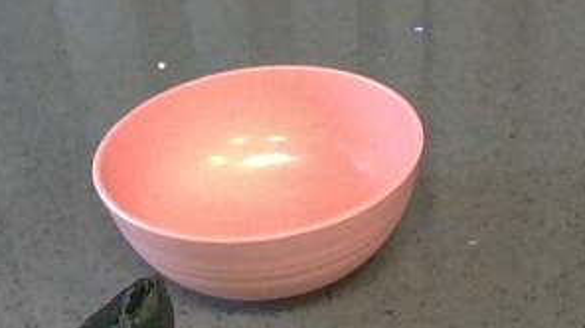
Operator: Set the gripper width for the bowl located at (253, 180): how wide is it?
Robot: Around 0.127 m.
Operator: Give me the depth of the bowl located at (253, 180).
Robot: Around 0.399 m.
